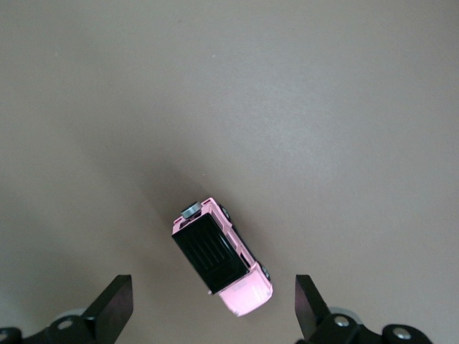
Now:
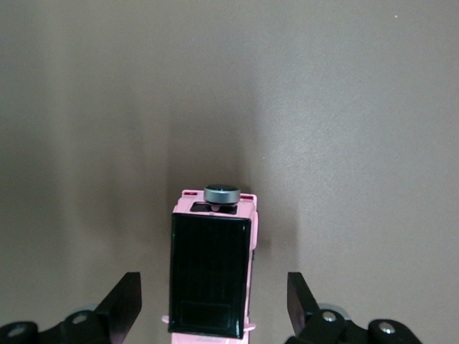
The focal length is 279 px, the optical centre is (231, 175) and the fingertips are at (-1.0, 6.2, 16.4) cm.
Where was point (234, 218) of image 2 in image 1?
[201, 216]
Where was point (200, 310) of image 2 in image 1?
[219, 272]
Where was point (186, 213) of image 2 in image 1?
[178, 231]
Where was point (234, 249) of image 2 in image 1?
[212, 230]
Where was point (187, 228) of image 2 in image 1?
[183, 237]
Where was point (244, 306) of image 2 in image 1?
[243, 254]
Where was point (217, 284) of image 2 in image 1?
[217, 253]
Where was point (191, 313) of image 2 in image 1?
[216, 277]
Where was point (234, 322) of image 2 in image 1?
[239, 265]
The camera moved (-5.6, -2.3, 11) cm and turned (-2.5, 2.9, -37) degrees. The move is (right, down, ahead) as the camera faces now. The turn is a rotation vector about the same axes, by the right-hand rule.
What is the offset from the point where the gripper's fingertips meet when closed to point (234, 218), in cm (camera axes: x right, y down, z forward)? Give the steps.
Match in image 1: (201, 216)
Lens distortion: small
With the camera's turn undone = (201, 216) rotated by (2.5, -2.9, 37) degrees = (173, 174)
Shift in x = 173 − 234 = -61 px
Pixels from centre = 173 − 231 = -58 px
Depth = (focal length × move right − pixels from centre × move ahead) / shift = (279 × (-5.6) − (-58) × 11) / (-61) = (-1562.4 − (-638)) / (-61) = -924.4 / (-61) = 15.2 cm
Right of the camera = (x − centre x) × depth / focal length = (234 − 231) × 15.2 / 279 = 0.2 cm
Down from the camera = (y − centre y) × depth / focal length = (218 − 175) × 15.2 / 279 = 2.3 cm
From the fingertips = (right, down, depth) − fingertips = (0.2, 2.3, 15.2) − (-1.0, 6.2, 16.4) = (1.2, -3.9, -1.2) cm
Between the fingers? no
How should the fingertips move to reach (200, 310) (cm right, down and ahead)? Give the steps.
Match in image 1: (219, 272)
Lens distortion: small
With the camera's turn undone = (219, 272) rotated by (2.5, -2.9, 37) degrees = (154, 229)
Shift in y = 229 − 310 = -81 px
Pixels from centre = 229 − 175 = 54 px
Depth = (focal length × move down − pixels from centre × move ahead) / shift = (279 × (-2.3) − 54 × 11) / (-81) = (-641.7 − 594) / (-81) = -1235.7 / (-81) = 15.3 cm
Right of the camera = (x − centre x) × depth / focal length = (200 − 231) × 15.3 / 279 = -1.7 cm
Down from the camera = (y − centre y) × depth / focal length = (310 − 175) × 15.3 / 279 = 7.4 cm
From the fingertips = (right, down, depth) − fingertips = (-1.7, 7.4, 15.3) − (-1.0, 6.2, 16.4) = (-0.7, 1.2, -1.1) cm
Between the fingers? maybe
